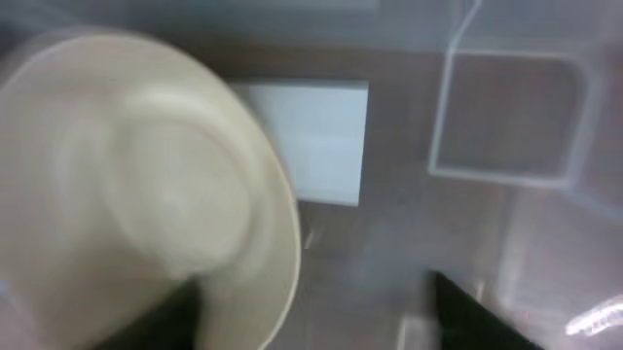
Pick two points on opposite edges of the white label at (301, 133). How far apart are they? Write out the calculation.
Actual size: about 7.6 cm
Opposite edges: (301, 82), (301, 199)
Size in the image = 199 - 82 = 117 px
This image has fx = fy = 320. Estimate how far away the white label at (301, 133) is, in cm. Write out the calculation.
Depth = focal length * actual size / size in the image = 320 * 7.6 / 117 = 20.8 cm
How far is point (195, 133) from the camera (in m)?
0.209
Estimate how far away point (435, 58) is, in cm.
18.1
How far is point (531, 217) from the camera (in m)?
0.189
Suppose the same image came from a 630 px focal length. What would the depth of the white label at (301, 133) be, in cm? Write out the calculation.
Depth = focal length * actual size / size in the image = 630 * 7.6 / 117 = 40.9 cm
